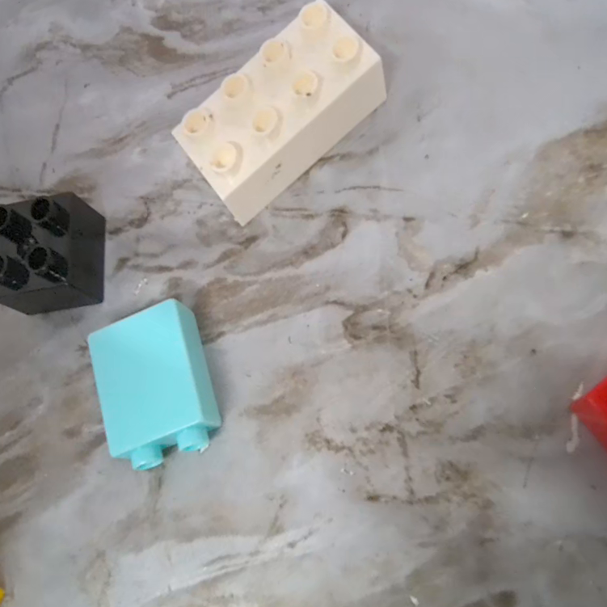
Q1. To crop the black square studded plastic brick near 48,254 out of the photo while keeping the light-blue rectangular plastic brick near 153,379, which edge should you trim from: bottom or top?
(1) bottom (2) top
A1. (2) top

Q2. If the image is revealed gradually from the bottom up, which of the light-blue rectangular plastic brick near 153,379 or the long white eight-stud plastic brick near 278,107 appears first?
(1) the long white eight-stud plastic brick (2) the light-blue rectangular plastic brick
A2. (2) the light-blue rectangular plastic brick

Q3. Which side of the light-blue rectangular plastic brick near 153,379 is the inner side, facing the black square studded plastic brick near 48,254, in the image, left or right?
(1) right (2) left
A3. (2) left

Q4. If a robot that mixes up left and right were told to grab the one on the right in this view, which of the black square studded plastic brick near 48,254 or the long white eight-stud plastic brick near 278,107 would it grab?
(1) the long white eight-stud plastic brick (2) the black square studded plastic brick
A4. (2) the black square studded plastic brick

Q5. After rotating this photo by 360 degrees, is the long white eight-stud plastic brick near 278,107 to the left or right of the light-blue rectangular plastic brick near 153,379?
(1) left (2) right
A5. (2) right

